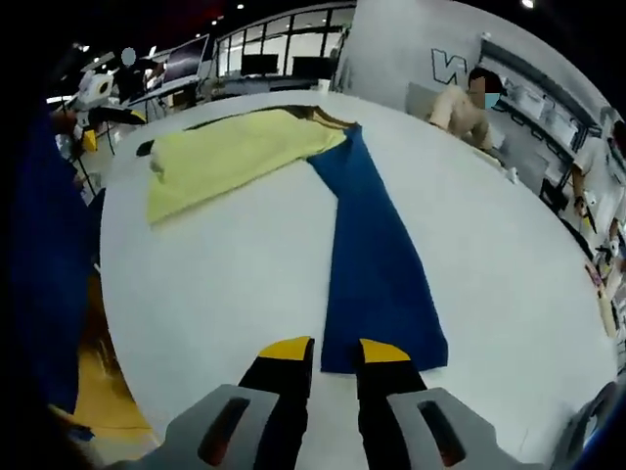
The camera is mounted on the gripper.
depth of the blue sleeve at (377, 264): 172 mm
the surface at (208, 328) camera range: 118 mm
estimated depth of the surface at (175, 148): 266 mm
